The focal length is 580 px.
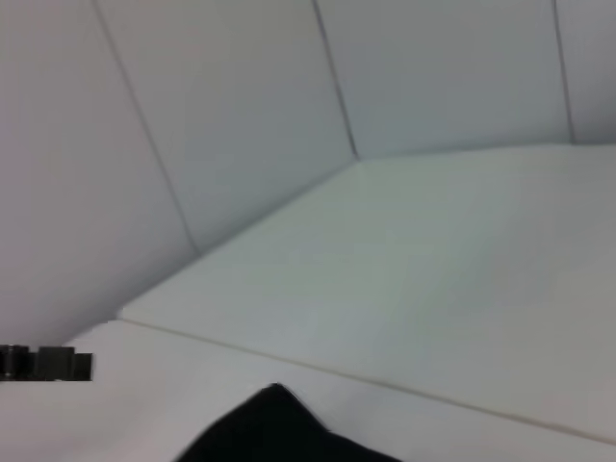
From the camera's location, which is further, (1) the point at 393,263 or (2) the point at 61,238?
(2) the point at 61,238

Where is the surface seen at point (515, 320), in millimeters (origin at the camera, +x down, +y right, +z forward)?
(76, 173, 503)

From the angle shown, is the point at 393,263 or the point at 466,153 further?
the point at 466,153

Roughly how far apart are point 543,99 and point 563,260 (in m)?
0.40

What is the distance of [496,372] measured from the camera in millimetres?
447

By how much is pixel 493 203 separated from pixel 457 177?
0.469 feet

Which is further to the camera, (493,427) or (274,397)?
(274,397)

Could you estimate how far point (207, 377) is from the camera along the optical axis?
0.57 metres

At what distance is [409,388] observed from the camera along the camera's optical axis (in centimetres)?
46.1

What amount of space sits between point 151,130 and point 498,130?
1.793 ft

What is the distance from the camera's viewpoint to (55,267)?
2.624 feet

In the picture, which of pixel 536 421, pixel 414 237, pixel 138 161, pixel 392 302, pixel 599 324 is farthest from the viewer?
pixel 138 161

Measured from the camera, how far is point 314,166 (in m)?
1.09

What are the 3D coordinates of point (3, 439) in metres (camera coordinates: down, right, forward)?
(0.205, -0.306, 0.580)

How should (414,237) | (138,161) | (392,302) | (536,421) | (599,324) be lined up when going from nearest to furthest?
(536,421) → (599,324) → (392,302) → (414,237) → (138,161)

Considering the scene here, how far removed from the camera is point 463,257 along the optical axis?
64.2 centimetres

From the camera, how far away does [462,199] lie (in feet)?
2.63

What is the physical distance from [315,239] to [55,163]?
1.195 feet

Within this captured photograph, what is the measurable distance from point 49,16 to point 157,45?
0.15 meters

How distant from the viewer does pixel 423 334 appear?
524 mm

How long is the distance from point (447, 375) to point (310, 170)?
0.67 metres

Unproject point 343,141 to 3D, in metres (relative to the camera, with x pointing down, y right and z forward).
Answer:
(-0.175, 0.057, 1.126)

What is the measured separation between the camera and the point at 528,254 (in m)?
0.61
